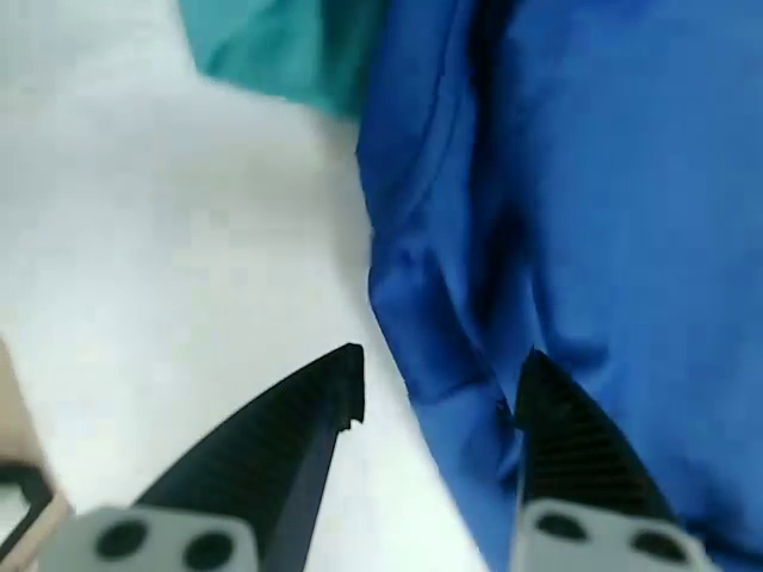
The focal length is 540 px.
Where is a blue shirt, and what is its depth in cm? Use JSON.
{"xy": [595, 180], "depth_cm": 17.4}
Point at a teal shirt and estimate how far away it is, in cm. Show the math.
Location: (280, 49)
Edge pixels: (193, 58), (367, 58)
Size in pixels = 367 - 193 = 174 px
Real size ≈ 5.1 cm
Depth = focal length × real size / size in pixels = 540 × 5.1 / 174 = 15.8 cm
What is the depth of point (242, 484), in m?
0.087
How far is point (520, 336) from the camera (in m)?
0.180
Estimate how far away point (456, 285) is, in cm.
17.8
